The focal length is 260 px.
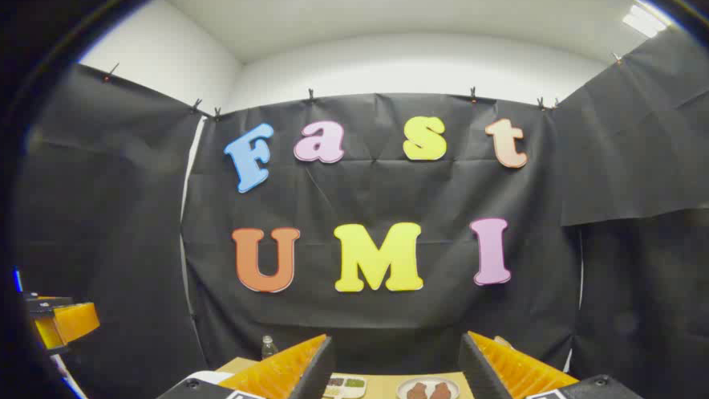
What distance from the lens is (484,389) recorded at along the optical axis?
73mm

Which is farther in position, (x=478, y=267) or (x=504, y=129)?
(x=504, y=129)

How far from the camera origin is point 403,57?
58.82 inches

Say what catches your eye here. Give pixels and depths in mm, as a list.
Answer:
- divided dish [346, 386]: 652 mm

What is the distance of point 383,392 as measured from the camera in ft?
2.00

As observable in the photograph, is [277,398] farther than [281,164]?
No

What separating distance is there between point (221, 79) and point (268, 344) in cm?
177.9

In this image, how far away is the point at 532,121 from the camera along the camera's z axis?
119.0 centimetres

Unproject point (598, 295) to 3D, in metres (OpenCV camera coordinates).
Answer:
(1.030, 0.419, 0.653)

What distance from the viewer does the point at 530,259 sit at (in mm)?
921

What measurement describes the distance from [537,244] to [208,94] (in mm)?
2103

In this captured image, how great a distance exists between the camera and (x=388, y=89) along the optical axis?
1376 millimetres

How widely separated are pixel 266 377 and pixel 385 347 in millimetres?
1012

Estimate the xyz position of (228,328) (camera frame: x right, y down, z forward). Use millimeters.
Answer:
(-610, 628, 948)

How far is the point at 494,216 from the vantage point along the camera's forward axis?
3.339 feet

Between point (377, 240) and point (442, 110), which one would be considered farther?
point (442, 110)

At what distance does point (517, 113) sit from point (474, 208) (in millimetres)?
772

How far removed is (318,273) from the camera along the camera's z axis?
1019 millimetres
